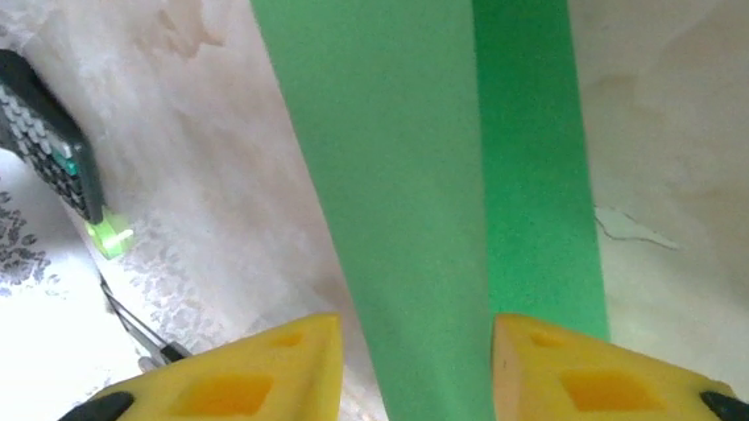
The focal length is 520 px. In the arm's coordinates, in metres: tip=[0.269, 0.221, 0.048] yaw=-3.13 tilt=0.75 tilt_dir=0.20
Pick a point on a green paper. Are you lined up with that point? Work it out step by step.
Green paper: pixel (543, 263)
Going straight down, the gripper lands at: (521, 239)
Gap right in the picture ≈ 0.006 m
Gap up in the picture ≈ -0.004 m
Picture right, in the arm's axes = (cos(yaw), sin(yaw)) = (cos(-3.13), sin(-3.13)) = (-1.000, -0.012)
Picture up, in the arm's axes = (-sin(yaw), cos(yaw)) = (0.012, -1.000)
Move = gap right × picture right + gap up × picture up = 0.006 × (-1.000, -0.012) + (-0.004) × (0.012, -1.000) = (-0.006, 0.004) m
New position = tip + move = (0.269, 0.221) + (-0.006, 0.004) = (0.263, 0.225) m
Distance to move = √((-0.006)² + 0.004²) = 0.007 m
Lined up (within 0.02 m)? 0.007 < 0.02, so yes
